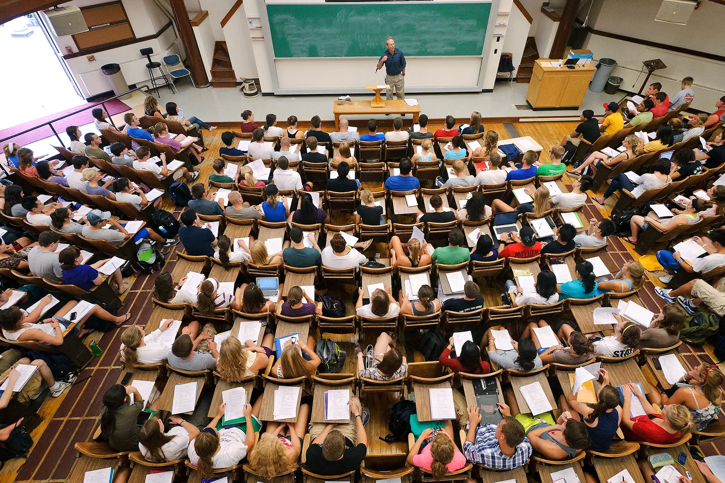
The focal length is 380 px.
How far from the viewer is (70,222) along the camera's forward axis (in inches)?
224

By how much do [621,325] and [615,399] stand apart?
3.84 ft

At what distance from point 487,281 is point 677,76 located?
8.53m

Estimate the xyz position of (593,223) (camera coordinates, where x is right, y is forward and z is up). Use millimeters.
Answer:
(3106, 5022, 244)

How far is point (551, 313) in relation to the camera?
174 inches

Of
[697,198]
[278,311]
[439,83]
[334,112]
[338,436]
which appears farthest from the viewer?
[439,83]

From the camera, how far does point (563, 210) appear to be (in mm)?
5589

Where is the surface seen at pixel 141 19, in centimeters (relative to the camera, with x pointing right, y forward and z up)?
(-593, 1027, 598)

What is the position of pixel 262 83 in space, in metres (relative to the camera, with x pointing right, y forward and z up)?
(-2.74, 10.44, 4.33)

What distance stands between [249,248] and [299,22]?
6.94m

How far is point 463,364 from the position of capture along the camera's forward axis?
378 cm

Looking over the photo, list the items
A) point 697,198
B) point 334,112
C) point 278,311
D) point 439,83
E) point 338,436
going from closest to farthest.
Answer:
point 338,436 < point 278,311 < point 697,198 < point 334,112 < point 439,83

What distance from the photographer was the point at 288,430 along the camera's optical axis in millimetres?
3603

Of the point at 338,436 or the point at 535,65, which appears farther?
the point at 535,65

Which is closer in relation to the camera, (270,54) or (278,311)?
(278,311)

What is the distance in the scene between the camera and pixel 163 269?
6.10 m

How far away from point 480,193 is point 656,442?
3293 mm

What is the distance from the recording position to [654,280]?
18.6 feet

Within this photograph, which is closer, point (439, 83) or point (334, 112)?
point (334, 112)

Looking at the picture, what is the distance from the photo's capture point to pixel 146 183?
6.81 m

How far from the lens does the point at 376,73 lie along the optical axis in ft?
33.1

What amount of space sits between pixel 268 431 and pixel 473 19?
9.99 meters

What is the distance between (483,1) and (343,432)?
9.86 m
